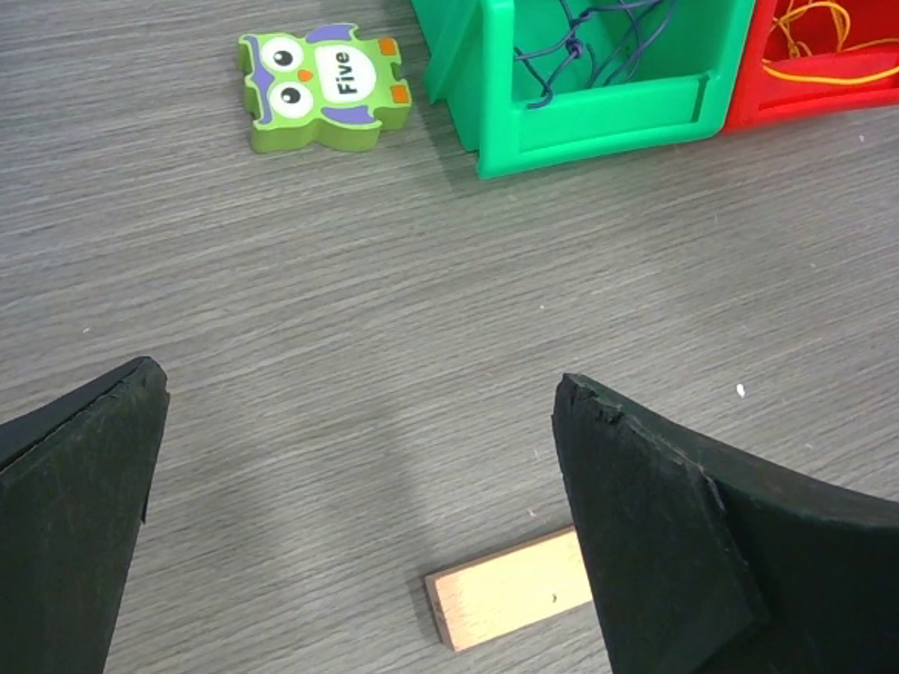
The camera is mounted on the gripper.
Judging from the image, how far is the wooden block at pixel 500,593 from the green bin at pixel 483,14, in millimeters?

205

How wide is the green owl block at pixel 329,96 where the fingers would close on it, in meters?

0.067

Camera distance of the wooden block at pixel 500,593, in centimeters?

23.2

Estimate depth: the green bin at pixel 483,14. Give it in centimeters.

23.8

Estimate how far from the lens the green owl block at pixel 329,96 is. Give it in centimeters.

28.0

